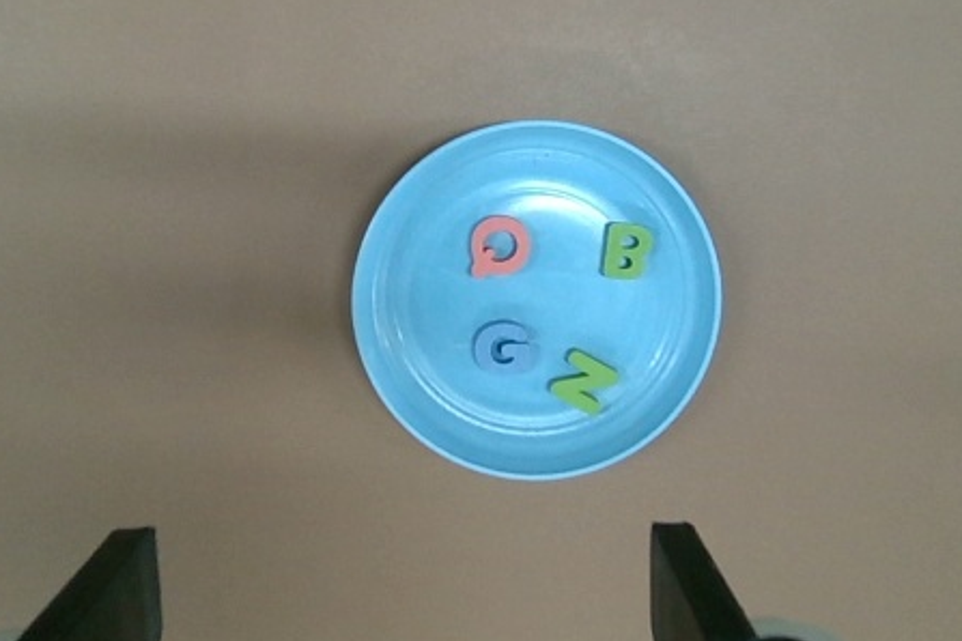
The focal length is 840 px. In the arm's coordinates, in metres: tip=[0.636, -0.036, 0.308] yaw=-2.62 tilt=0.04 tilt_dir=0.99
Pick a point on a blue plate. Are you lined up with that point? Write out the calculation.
Blue plate: pixel (412, 295)
Spot straight below the gripper: (451, 271)
Gap right in the picture ≈ -0.022 m
Gap up in the picture ≈ -0.013 m
Picture right, in the arm's axes = (cos(yaw), sin(yaw)) = (cos(-2.62), sin(-2.62)) = (-0.867, -0.498)
Picture up, in the arm's axes = (-sin(yaw), cos(yaw)) = (0.498, -0.867)
Move = gap right · picture right + gap up · picture up = -0.022 · (-0.867, -0.498) + (-0.013) · (0.498, -0.867) = (0.013, 0.022) m
Goal = tip + move = (0.636, -0.036) + (0.013, 0.022) = (0.649, -0.014) m
Length of the move = √(0.013² + 0.022²) = 0.026 m
Lined up (within 0.02 m)? 0.026 ≥ 0.02, so no
